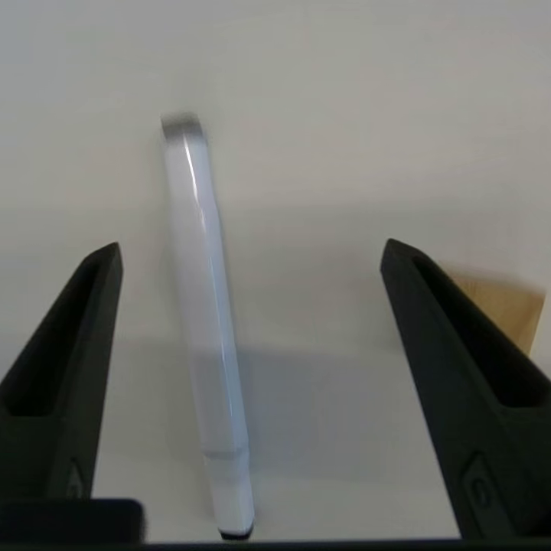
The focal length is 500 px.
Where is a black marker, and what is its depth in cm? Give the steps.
Location: (206, 321)
Opposite edges: (183, 329), (233, 323)
Span in the image = √((233 − 183)² + (329 − 323)²) = 50 px
Physical span ≈ 1.8 cm
Distance = focal length × physical span ÷ span in the image = 500 × 1.8 ÷ 50 = 18.0 cm
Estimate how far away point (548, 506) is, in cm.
6.2
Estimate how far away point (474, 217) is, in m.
0.157
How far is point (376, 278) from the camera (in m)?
0.168
